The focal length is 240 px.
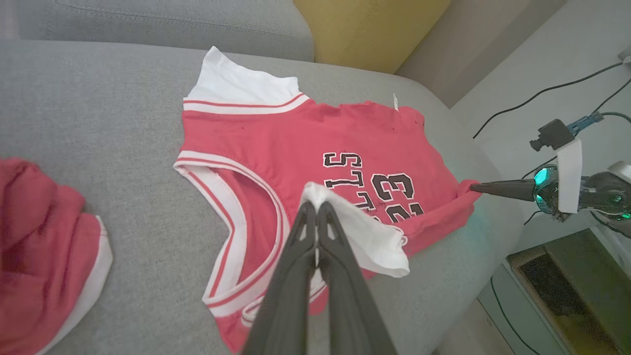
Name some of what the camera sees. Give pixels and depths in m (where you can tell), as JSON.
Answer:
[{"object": "jersey", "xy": [296, 148], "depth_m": 0.290}, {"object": "yellow cushion", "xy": [369, 29], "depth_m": 0.605}, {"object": "white sleeve", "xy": [365, 231]}]

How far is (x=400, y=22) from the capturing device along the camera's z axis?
621mm

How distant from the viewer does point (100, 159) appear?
0.646 ft

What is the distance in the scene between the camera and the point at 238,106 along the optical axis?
0.281 meters

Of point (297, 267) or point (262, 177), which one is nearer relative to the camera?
point (297, 267)

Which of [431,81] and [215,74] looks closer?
[215,74]

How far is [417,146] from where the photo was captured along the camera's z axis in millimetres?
427

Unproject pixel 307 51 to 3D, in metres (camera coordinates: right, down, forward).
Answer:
(-0.021, -0.361, 0.631)

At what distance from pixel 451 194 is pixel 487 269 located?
0.145 m

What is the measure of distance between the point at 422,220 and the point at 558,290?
0.814 metres

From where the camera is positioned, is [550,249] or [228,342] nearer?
[228,342]

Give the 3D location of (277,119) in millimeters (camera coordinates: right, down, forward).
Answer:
(-47, -87, 303)

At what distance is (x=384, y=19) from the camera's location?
591 mm

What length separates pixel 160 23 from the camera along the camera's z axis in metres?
0.399

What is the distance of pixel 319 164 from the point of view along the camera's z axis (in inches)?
11.54

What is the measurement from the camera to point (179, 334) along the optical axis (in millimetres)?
166

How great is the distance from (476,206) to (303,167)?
368 millimetres

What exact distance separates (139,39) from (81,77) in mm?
218
